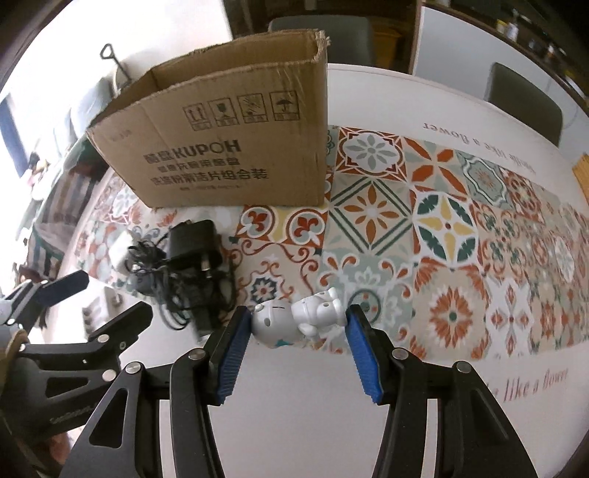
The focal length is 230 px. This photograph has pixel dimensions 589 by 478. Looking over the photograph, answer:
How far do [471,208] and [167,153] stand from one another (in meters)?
0.332

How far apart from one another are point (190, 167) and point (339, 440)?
27.5cm

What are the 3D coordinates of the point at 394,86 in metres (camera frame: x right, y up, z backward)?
(0.199, 0.344, -0.343)

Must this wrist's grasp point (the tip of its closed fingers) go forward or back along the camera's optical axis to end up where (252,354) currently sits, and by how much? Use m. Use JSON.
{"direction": "forward", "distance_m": 0.050}

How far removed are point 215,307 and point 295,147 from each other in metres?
0.144

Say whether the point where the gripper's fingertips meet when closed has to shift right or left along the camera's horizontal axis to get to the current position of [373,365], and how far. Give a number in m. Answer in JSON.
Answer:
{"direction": "right", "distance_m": 0.025}

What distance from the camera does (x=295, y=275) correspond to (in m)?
0.205

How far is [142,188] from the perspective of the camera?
211 mm

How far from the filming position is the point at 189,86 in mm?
104

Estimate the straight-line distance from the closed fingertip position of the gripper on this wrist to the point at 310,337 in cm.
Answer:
2.3

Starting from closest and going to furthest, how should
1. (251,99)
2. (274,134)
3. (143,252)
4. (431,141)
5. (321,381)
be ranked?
(251,99) < (274,134) < (321,381) < (143,252) < (431,141)

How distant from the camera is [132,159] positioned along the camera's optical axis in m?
0.165

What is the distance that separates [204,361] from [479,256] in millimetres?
263

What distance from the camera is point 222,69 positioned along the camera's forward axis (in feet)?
0.642

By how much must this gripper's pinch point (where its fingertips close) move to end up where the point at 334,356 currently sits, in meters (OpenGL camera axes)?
(0.029, -0.049, -0.044)

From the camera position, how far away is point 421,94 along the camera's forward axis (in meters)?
0.329

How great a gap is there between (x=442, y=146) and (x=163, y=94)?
0.347m

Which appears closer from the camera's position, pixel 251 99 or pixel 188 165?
pixel 251 99

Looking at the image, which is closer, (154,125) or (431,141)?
(154,125)

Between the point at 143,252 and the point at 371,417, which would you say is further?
the point at 143,252

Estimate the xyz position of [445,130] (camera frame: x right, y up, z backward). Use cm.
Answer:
(24.4, 20.3, -27.6)

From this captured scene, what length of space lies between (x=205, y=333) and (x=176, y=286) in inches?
1.90

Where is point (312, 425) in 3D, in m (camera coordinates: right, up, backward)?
(0.012, -0.144, -0.150)

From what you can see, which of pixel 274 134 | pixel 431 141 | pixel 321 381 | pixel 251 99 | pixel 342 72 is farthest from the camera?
pixel 342 72

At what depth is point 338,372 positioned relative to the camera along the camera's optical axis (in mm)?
167

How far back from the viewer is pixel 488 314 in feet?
0.541

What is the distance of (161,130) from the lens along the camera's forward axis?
13.7cm
